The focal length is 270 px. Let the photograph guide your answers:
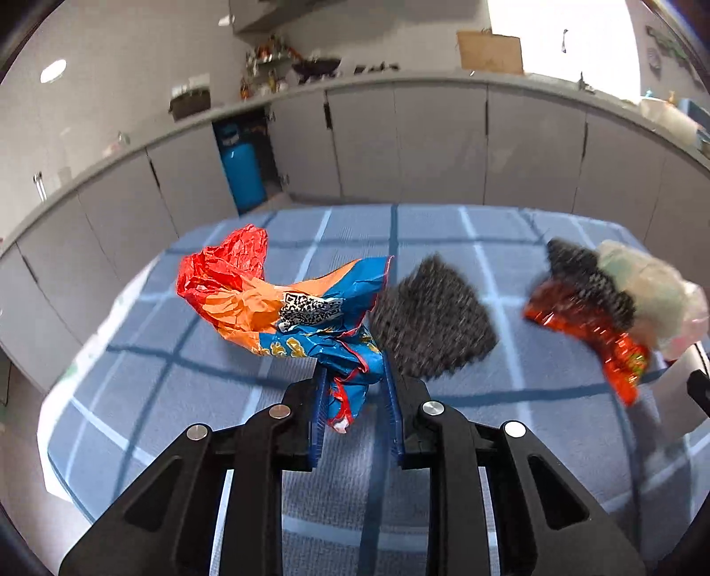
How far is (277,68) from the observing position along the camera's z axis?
1.619 m

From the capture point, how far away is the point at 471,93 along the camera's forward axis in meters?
0.818

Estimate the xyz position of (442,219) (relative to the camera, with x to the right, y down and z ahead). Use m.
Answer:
(0.130, -0.104, 0.374)

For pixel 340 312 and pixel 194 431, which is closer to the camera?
pixel 194 431

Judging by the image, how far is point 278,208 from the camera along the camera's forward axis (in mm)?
1766

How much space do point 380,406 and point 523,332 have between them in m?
0.145

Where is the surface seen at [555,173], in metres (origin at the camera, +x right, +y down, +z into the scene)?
(0.834, -0.482, 0.820)

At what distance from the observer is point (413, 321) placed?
21.7cm

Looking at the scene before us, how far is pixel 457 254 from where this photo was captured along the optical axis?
0.308 meters

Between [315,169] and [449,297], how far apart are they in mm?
1542

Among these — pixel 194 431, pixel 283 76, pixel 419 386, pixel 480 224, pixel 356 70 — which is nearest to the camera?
pixel 194 431

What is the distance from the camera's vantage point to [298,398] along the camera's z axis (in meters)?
0.085

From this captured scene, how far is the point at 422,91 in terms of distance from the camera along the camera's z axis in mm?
922

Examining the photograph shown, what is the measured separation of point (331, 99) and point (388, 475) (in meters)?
1.517

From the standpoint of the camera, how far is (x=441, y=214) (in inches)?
15.16

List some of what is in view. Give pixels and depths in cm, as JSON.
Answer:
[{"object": "blue checked tablecloth", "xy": [178, 399], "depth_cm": 20.1}]

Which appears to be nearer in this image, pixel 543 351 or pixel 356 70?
pixel 543 351

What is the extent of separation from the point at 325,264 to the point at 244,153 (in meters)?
1.548
